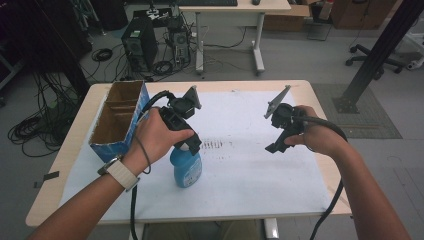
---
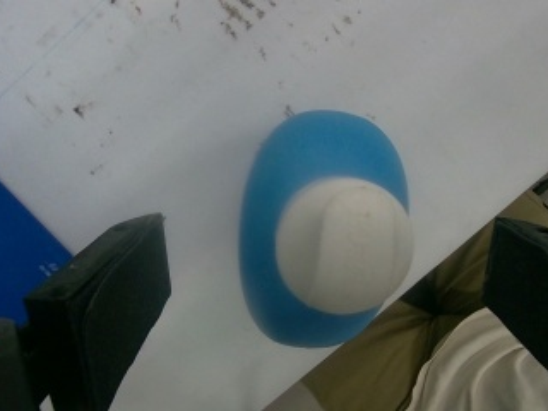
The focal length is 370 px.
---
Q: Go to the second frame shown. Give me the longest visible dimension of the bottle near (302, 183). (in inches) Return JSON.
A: {"value_in": 2.9}
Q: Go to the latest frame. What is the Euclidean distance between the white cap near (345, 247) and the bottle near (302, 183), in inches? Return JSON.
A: {"value_in": 0.9}
